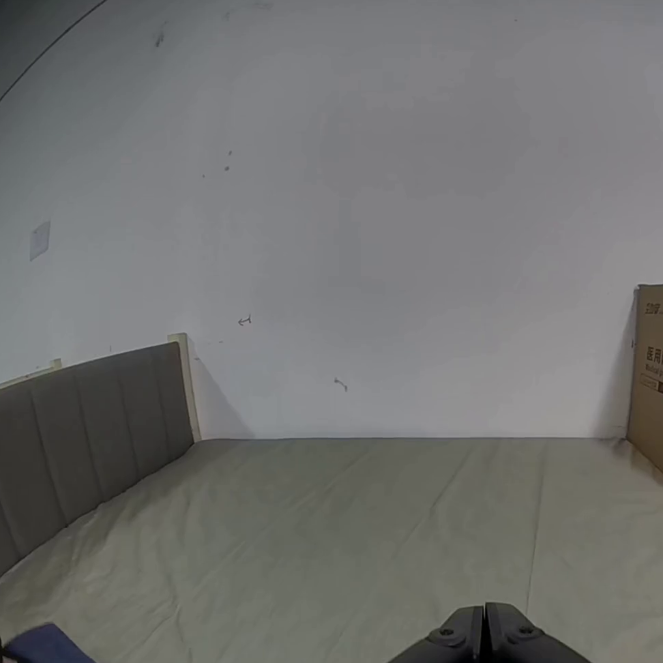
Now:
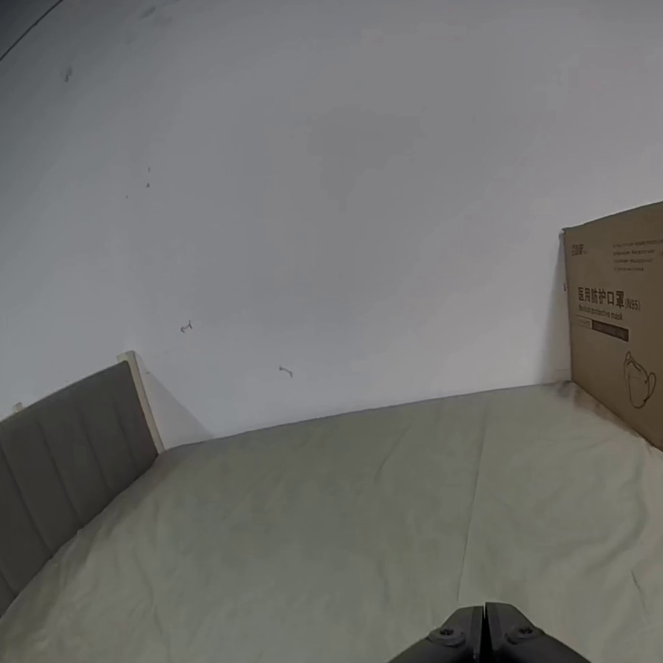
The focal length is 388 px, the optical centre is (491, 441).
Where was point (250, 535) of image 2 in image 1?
[291, 553]
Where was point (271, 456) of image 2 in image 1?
[316, 470]
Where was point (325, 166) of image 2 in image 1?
[412, 185]
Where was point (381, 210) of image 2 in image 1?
[463, 239]
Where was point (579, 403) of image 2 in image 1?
[636, 464]
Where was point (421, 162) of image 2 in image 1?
[509, 197]
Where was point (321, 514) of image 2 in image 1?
[371, 544]
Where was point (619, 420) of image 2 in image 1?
out of view
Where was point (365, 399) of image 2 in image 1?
[417, 427]
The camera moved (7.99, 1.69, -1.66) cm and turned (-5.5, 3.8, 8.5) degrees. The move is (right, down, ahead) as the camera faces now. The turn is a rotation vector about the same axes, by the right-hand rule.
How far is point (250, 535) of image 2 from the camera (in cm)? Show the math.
Same point in image 1: (291, 553)
Lens distortion: too large to triangulate
Estimated depth ≈ 58.2 cm
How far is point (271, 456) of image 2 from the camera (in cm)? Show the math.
Same point in image 1: (316, 470)
Lens distortion: too large to triangulate
Estimated depth ≈ 89.3 cm
